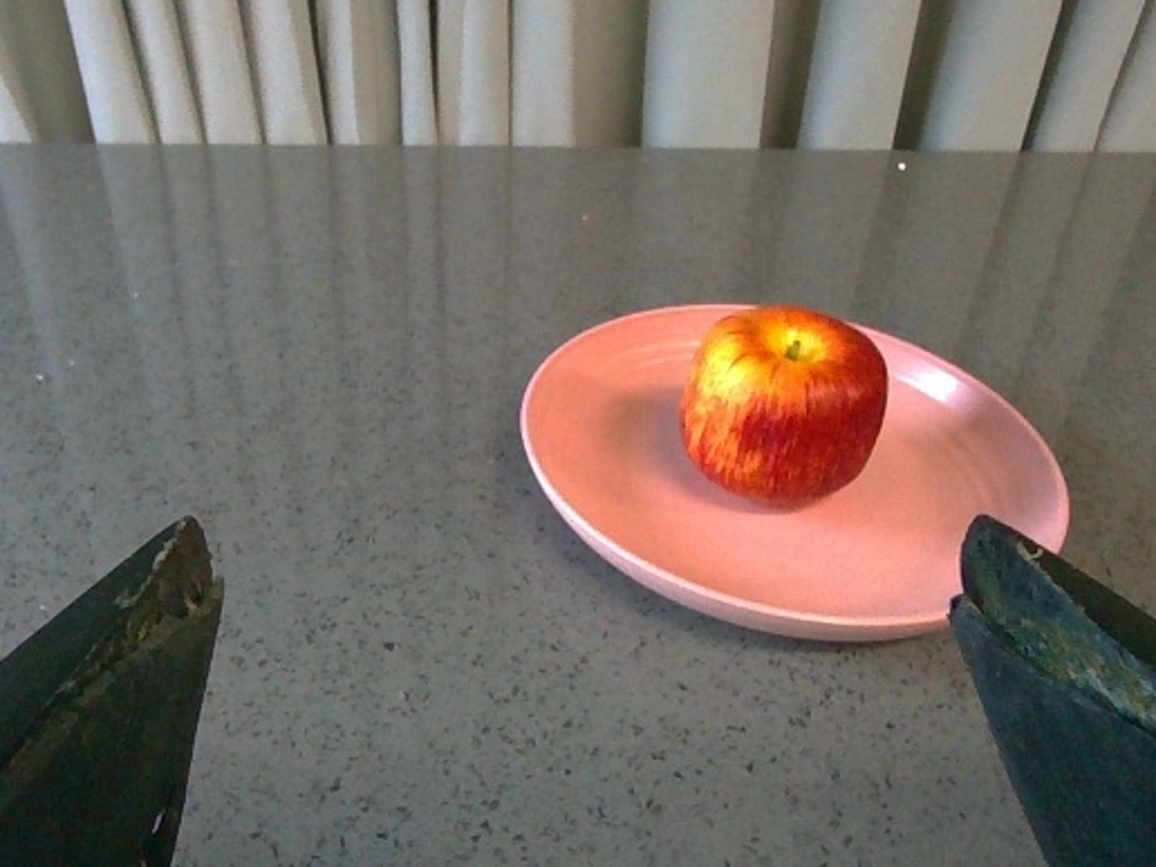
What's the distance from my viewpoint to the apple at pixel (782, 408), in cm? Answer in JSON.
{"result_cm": 29.4}

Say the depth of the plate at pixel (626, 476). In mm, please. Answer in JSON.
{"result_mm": 346}

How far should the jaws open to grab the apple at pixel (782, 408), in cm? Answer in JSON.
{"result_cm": 6.7}

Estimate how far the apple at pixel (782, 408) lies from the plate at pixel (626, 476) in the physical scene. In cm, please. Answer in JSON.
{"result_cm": 7.4}

